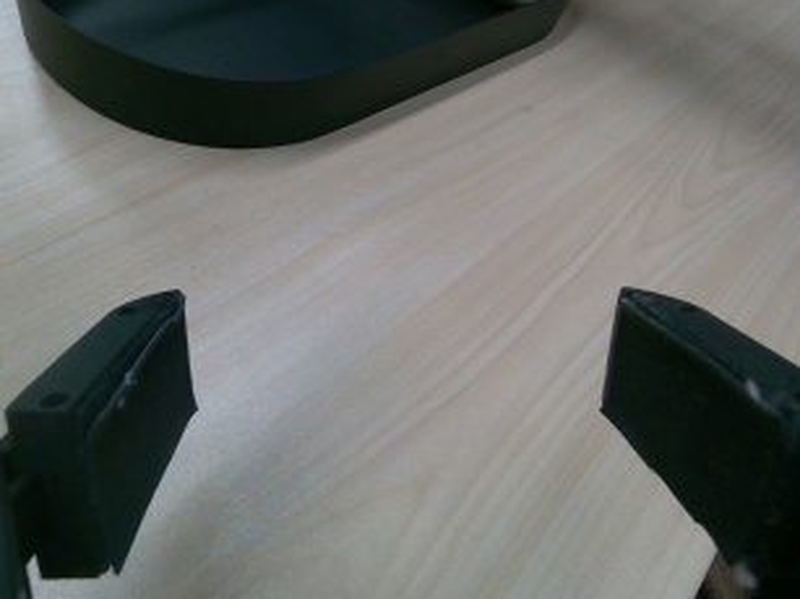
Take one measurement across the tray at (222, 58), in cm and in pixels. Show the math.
Real size ≈ 19.0 cm
Edges: (40, 61), (491, 61)
Size in pixels = 491 - 40 = 451 px
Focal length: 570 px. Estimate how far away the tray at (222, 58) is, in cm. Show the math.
Distance = focal length · real size / size in pixels = 570 · 19.0 / 451 = 24.0 cm
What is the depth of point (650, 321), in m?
0.083
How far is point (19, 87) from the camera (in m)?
0.194
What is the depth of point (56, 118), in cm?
19.0
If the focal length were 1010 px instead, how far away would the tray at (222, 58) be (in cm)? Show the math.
Distance = focal length · real size / size in pixels = 1010 · 19.0 / 451 = 42.5 cm
